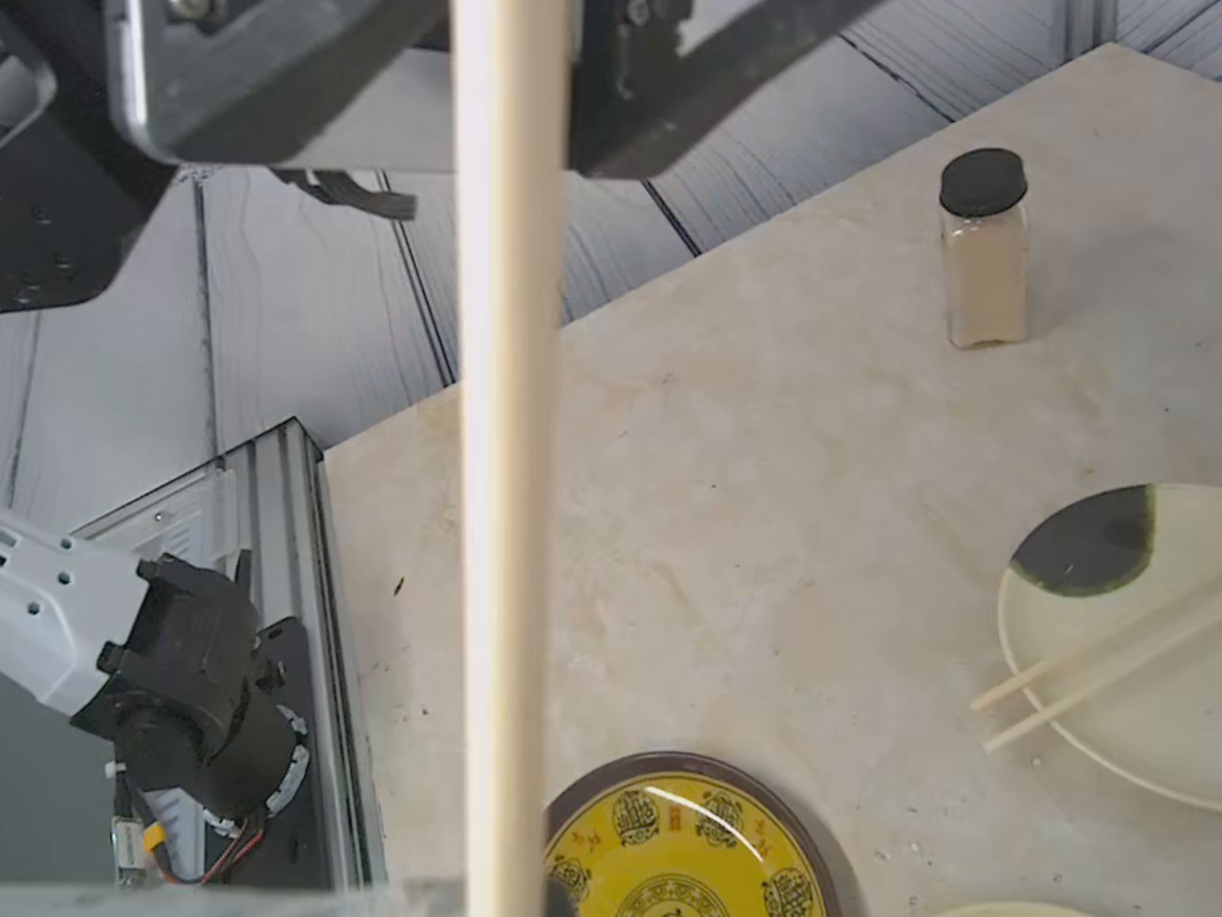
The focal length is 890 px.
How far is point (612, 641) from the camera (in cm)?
50.0
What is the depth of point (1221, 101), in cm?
60.8
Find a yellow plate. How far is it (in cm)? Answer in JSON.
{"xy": [684, 859], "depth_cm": 40.6}
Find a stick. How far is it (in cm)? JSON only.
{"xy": [1136, 659], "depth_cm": 38.9}
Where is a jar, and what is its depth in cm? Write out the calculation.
Position in the image: (986, 178)
Endpoints: (983, 148), (983, 344)
Apparent span = 344 - 148 = 196 px
Actual span ~ 10.7 cm
Distance = focal length * actual span / apparent span = 890 * 10.7 / 196 = 48.6 cm
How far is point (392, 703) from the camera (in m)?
0.527
